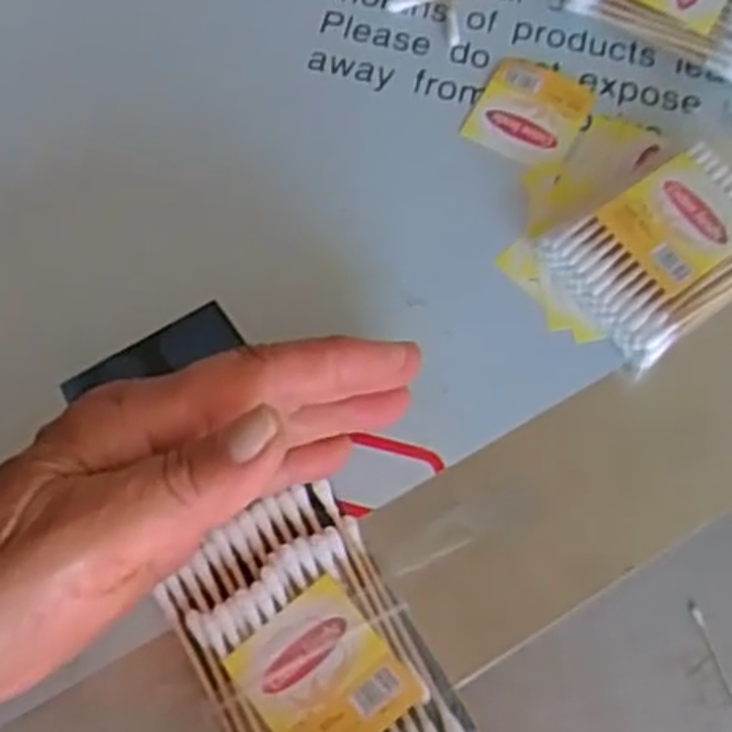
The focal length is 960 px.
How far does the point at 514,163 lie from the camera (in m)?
0.355

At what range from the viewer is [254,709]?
27.7 centimetres

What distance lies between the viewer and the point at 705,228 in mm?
328

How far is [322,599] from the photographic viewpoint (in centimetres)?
28.8

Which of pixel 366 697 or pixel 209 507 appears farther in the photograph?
pixel 366 697

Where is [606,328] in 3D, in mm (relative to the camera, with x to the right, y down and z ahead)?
(82, -13, 327)

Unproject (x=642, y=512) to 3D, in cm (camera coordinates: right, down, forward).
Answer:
(8.7, 4.6, 30.9)

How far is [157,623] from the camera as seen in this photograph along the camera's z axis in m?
0.292

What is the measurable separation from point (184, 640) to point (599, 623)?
52.7 centimetres

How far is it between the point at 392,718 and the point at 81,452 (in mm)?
116

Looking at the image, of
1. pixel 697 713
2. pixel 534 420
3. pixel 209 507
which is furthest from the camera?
pixel 697 713

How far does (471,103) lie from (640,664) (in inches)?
20.71

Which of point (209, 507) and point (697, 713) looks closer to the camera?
point (209, 507)

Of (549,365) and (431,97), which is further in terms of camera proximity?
(431,97)

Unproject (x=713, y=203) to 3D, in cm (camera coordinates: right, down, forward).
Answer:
(12.1, -5.6, 33.0)

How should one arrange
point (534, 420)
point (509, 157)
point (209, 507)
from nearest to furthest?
point (209, 507) < point (534, 420) < point (509, 157)

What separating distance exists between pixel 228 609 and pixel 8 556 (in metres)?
0.083

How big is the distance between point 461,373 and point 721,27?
16.9 cm

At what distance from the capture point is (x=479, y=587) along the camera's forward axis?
29.8 cm

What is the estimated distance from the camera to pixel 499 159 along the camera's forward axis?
35.8 centimetres

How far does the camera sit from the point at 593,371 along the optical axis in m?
0.329

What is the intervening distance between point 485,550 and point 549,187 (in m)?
0.137

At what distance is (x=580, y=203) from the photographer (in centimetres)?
34.6
